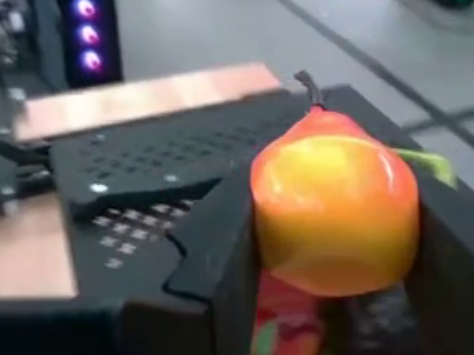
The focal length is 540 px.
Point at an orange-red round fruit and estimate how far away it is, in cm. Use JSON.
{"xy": [334, 185], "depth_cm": 8.9}
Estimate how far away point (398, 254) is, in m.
0.090
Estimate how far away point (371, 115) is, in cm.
39.8
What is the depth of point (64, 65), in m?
2.201
